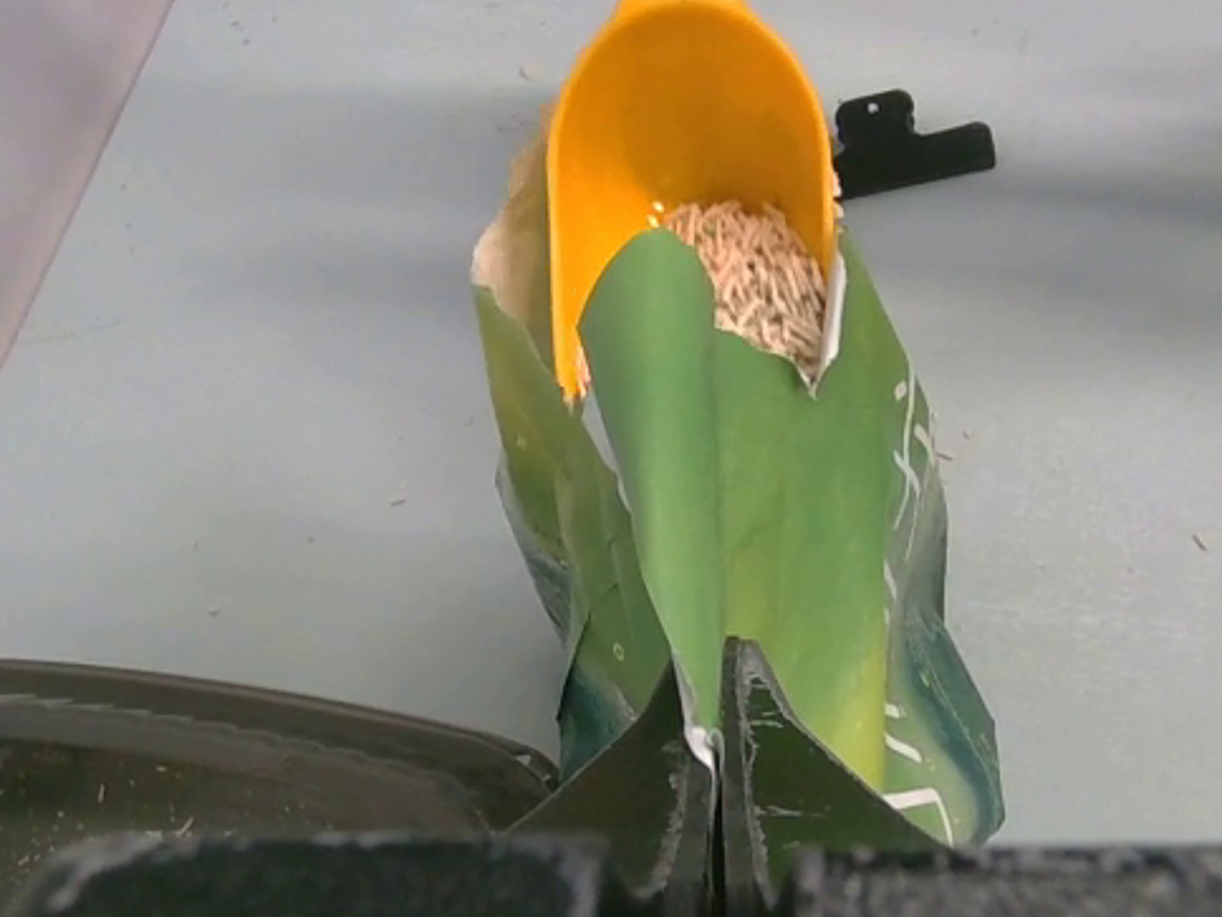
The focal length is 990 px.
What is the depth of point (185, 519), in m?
0.490
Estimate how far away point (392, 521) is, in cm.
46.6
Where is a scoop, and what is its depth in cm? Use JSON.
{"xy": [685, 104], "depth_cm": 21.8}
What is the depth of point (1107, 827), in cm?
36.8
